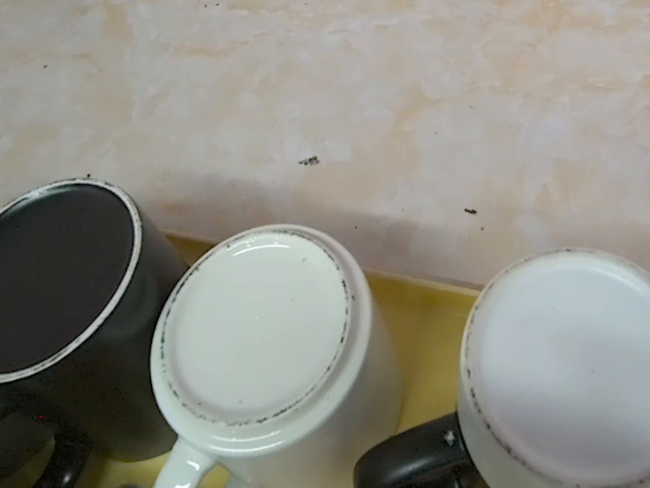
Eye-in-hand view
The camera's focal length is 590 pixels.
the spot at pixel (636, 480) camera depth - 15cm
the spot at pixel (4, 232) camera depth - 25cm
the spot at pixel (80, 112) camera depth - 44cm
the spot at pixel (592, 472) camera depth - 15cm
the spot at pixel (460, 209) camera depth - 32cm
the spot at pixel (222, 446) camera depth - 21cm
